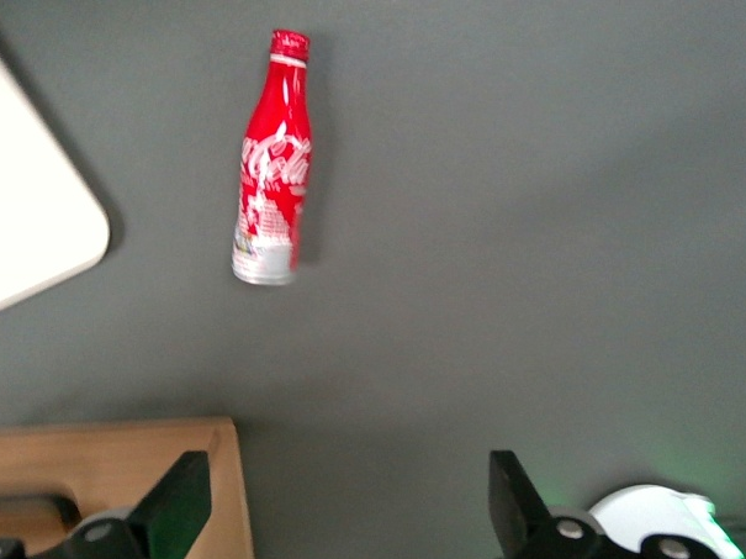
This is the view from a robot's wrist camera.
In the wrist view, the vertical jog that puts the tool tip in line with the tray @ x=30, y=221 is 0.085 meters up.
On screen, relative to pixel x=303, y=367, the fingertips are lower.
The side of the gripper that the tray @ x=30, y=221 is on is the left.
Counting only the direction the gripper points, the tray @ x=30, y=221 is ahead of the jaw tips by 0.239 meters.
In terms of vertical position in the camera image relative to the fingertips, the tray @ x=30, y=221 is further up.
